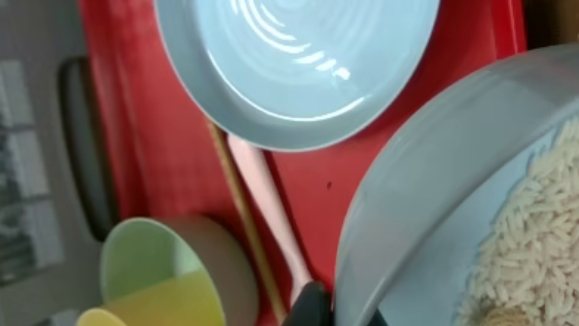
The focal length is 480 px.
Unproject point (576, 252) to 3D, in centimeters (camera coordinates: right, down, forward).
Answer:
(7.7, 2.4, 12.3)

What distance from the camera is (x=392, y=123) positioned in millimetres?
246

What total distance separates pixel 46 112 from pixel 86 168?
0.052m

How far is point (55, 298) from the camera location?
0.372 metres

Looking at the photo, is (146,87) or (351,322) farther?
(146,87)

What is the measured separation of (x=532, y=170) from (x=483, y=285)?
0.112 ft

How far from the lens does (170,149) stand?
35.6 centimetres

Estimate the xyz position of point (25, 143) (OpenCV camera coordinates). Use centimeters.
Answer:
(-18.6, -1.4, 35.7)

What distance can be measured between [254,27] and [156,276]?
0.663ft

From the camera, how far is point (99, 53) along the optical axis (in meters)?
0.364

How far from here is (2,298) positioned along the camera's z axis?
34.6 centimetres

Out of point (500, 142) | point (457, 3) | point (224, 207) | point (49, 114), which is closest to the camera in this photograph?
point (500, 142)

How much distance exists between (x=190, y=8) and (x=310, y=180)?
5.17 inches

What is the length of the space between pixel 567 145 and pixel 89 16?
341mm

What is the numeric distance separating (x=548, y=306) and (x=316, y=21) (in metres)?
0.183

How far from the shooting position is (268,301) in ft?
1.080

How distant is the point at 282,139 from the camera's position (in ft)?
0.899

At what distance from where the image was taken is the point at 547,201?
124 millimetres

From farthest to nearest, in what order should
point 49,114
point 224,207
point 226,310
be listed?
point 49,114 > point 224,207 > point 226,310

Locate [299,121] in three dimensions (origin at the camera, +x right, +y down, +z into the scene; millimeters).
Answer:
(7, -24, 277)

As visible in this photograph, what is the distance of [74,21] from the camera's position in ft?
1.246

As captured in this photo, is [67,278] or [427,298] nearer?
[427,298]
